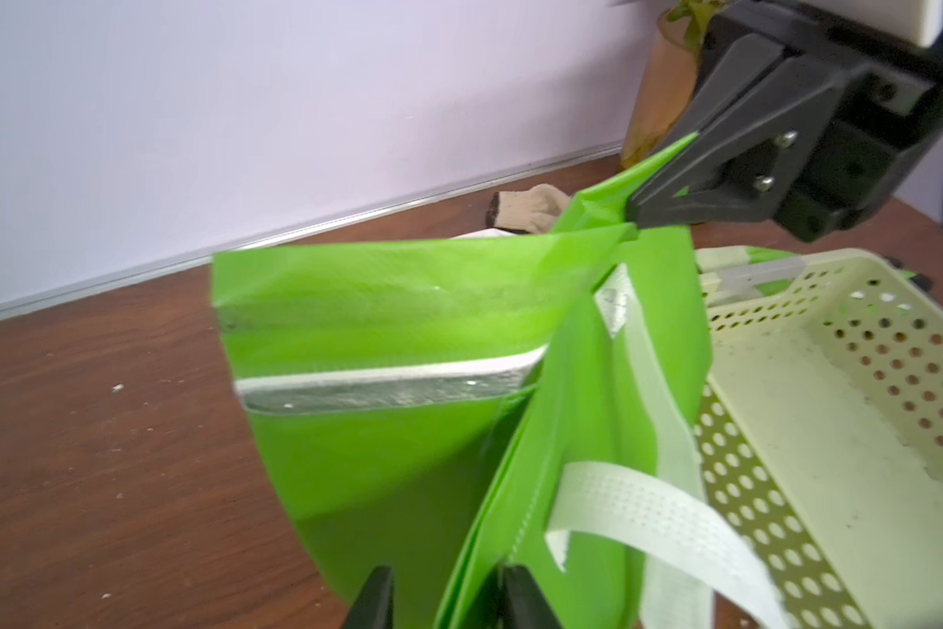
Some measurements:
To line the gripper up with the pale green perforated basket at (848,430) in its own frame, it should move 34.3 centimeters to the right and 11.9 centimeters down.
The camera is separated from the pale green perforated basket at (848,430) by 33.1 centimeters.
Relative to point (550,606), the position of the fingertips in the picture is higher.
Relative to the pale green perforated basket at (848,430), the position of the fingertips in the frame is lower.
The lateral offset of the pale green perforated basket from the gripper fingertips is 34.3 centimeters to the right.
